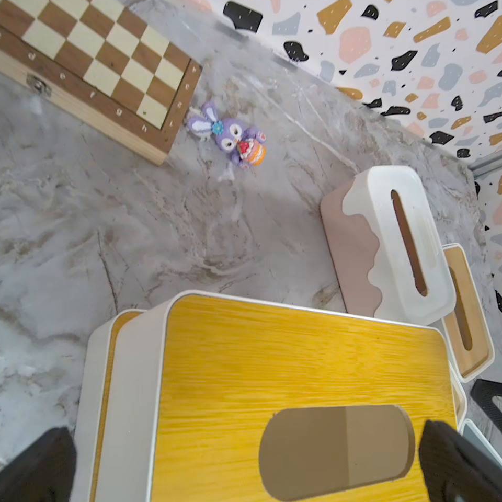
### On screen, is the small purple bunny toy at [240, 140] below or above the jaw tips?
above

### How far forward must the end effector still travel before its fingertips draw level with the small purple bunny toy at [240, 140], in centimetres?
34.8

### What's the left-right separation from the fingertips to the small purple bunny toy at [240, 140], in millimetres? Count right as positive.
-11

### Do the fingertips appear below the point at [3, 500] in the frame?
no

